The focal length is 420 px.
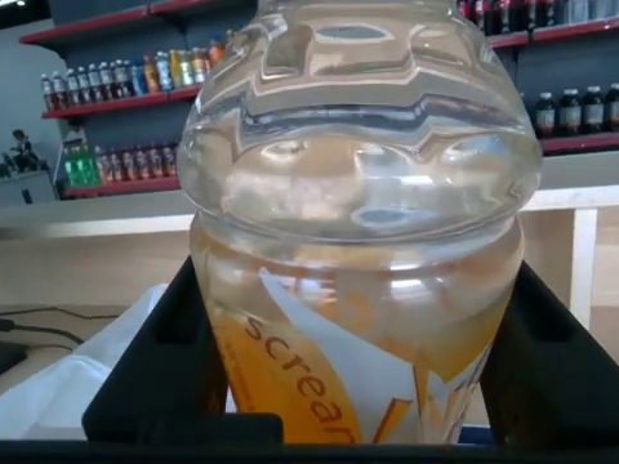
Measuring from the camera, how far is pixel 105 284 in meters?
0.633

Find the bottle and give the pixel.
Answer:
(357,192)

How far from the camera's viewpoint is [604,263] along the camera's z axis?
16.32 inches

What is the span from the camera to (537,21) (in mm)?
1548

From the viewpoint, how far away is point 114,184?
1990mm

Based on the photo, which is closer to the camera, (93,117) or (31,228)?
(31,228)

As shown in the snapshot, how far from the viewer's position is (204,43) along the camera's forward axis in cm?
197.5

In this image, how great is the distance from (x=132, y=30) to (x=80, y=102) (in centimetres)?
42.8

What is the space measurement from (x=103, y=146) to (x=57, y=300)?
1.676m

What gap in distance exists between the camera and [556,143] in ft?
5.303

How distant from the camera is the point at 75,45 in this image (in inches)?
82.35

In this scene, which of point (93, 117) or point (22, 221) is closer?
point (22, 221)

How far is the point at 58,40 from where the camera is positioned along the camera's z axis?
1984mm

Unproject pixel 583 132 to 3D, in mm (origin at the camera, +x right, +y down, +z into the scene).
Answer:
(1063, -387, 1606)

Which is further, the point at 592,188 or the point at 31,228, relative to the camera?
the point at 31,228

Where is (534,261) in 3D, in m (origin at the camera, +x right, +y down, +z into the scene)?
(0.243, 0.032, 0.449)

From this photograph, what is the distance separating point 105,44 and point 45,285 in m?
1.824

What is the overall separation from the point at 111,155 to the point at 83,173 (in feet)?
0.588
